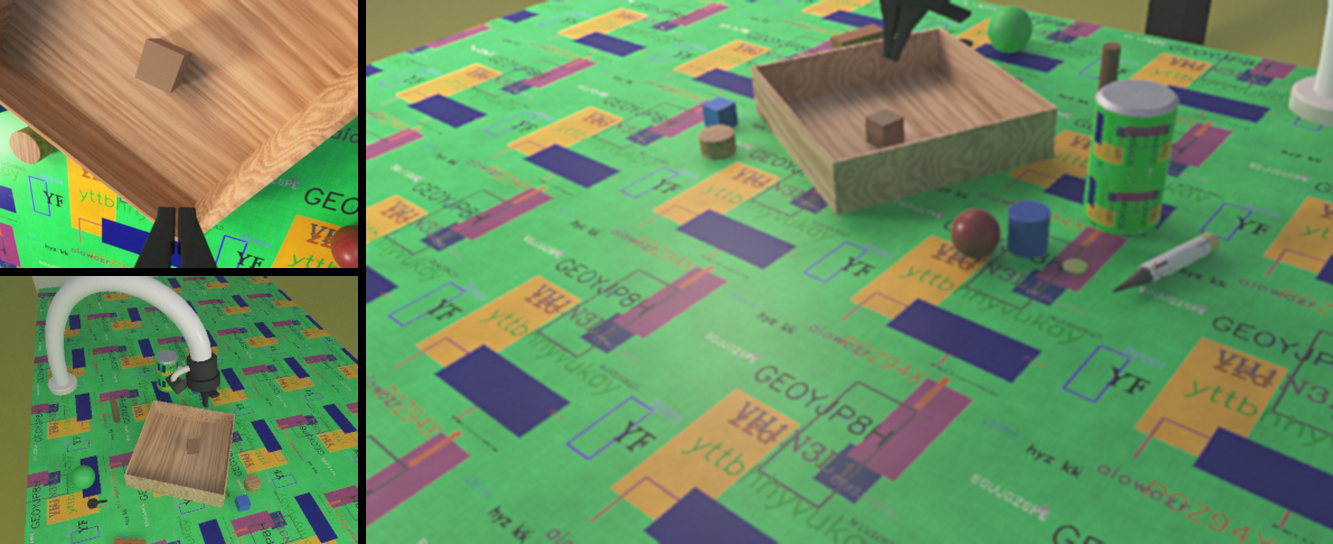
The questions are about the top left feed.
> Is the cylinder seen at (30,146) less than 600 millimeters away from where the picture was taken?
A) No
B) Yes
B
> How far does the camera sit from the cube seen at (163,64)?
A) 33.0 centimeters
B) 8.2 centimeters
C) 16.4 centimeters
C
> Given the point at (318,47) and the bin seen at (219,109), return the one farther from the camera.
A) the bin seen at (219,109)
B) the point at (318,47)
A
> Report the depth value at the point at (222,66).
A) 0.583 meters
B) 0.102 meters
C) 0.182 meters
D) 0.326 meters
C
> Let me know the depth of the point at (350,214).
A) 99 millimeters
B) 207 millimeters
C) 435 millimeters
B
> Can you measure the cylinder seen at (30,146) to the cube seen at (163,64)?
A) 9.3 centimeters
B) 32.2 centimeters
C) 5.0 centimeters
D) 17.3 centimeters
D
